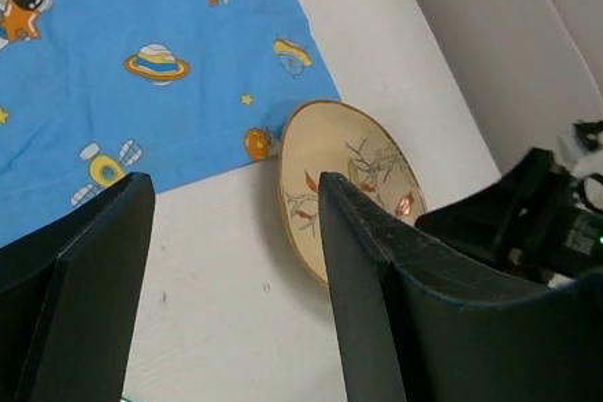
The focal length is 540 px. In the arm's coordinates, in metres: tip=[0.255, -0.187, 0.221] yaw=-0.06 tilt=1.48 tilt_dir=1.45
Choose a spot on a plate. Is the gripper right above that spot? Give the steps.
Plate: pixel (329, 136)
Spot straight below the gripper: (12, 320)
Error right in the image ≈ 0.245 m
Error up in the image ≈ 0.200 m
Image right, in the arm's axes = (cos(yaw), sin(yaw)) = (cos(-0.06), sin(-0.06)) = (0.998, -0.060)
Image up, in the arm's axes = (-sin(yaw), cos(yaw)) = (0.060, 0.998)
Move = error right × image right + error up × image up = 0.245 × (0.998, -0.060) + 0.200 × (0.060, 0.998) = (0.257, 0.185) m
Goal = tip + move = (0.255, -0.187) + (0.257, 0.185) = (0.512, -0.002) m
Length of the move = √(0.257² + 0.185²) = 0.317 m
Lined up (within 0.02 m)? 0.317 ≥ 0.02, so no
